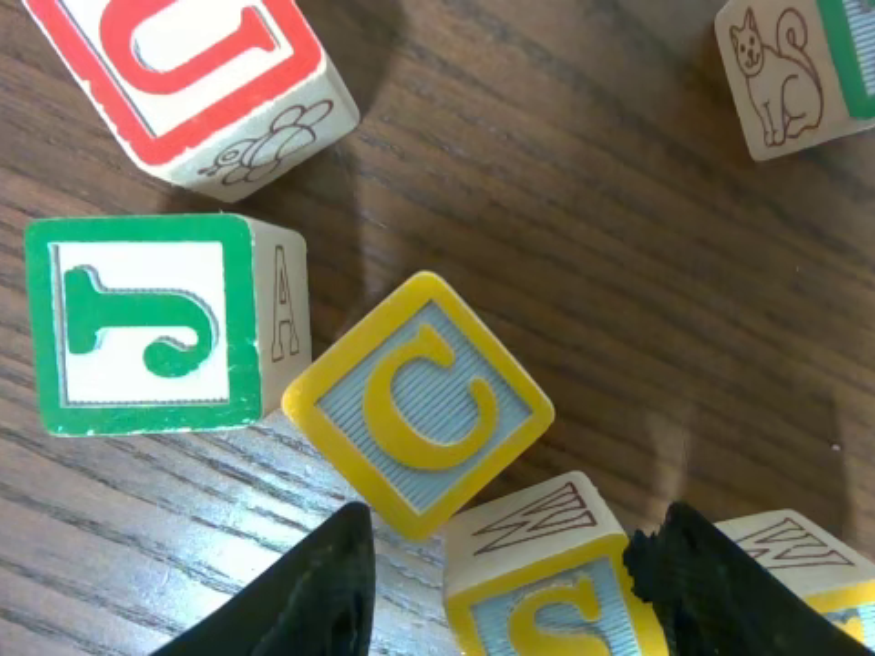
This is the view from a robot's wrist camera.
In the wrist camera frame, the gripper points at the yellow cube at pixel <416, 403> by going up.
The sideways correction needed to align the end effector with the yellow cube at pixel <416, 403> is 1.3 centimetres left.
